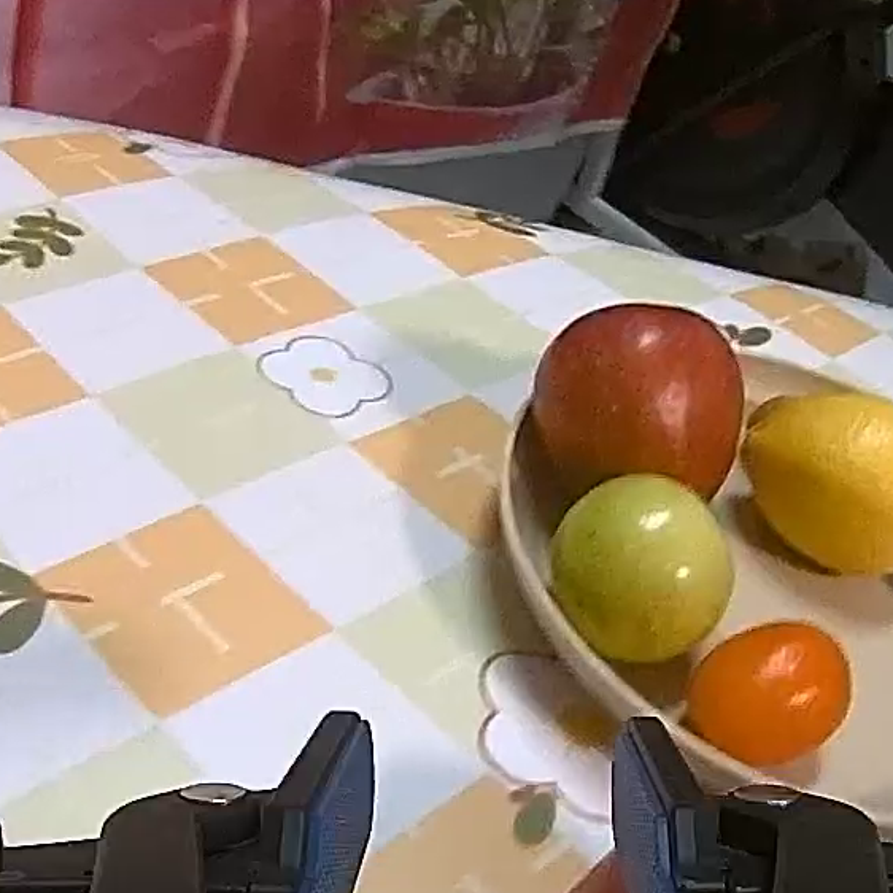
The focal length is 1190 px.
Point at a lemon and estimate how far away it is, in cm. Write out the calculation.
Position in the image: (852, 482)
Edge pixels: (847, 393), (847, 572)
Size in the image = 572 - 393 = 179 px
Actual size ≈ 5.5 cm
Depth = focal length · actual size / size in the image = 1190 · 5.5 / 179 = 36.6 cm
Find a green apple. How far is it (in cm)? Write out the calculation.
Position in the image: (641, 568)
Edge pixels: (586, 493), (698, 641)
Size in the image = √((698 - 586)² + (641 - 493)²) = 186 px
Actual size ≈ 4.7 cm
Depth = focal length · actual size / size in the image = 1190 · 4.7 / 186 = 30.1 cm
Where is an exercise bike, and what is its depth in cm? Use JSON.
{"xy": [773, 108], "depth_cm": 137.7}
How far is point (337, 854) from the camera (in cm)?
11.9
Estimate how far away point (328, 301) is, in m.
0.423
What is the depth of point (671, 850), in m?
0.113
